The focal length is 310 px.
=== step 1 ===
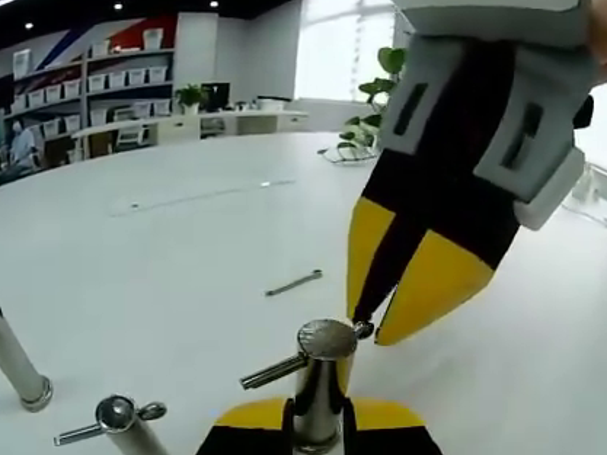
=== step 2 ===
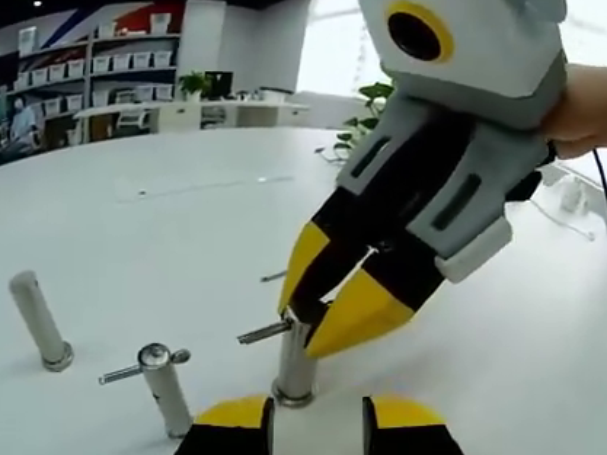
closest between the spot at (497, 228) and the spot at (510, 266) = spot at (497, 228)
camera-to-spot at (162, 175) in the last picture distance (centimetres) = 50
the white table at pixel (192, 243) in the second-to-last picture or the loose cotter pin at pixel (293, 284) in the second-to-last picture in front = loose cotter pin
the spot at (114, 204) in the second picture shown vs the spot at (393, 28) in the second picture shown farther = spot at (114, 204) in the second picture shown
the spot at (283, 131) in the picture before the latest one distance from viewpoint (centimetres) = 331
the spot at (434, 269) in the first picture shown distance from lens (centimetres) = 9
